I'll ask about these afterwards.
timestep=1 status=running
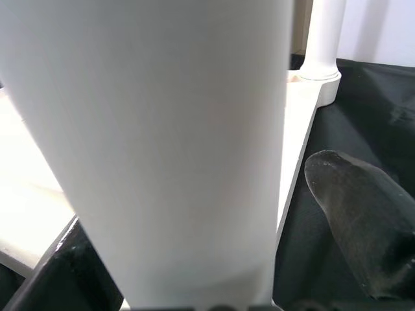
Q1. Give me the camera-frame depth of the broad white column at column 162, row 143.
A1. 1.9 inches

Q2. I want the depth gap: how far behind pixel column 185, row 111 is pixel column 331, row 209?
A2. 1.4 inches

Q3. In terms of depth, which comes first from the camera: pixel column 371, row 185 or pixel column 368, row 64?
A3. pixel column 371, row 185

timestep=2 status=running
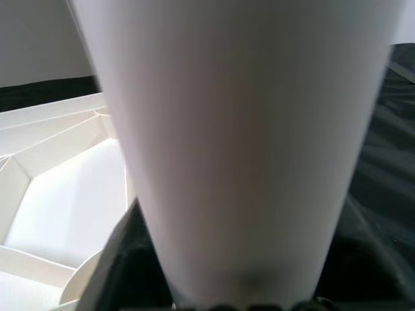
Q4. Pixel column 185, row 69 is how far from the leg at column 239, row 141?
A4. 0.6 inches

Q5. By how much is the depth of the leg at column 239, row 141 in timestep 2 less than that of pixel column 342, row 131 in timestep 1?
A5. 10.0 inches

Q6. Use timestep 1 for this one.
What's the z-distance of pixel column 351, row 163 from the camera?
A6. 3.1 inches

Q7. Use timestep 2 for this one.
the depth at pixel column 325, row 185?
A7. 2.1 inches

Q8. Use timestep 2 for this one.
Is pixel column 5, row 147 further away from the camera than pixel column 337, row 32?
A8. yep

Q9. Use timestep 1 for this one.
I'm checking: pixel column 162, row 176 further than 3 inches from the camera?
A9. nope

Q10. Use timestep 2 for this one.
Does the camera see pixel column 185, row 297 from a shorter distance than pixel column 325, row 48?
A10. nope

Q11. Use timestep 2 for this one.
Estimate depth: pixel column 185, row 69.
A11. 1.6 inches

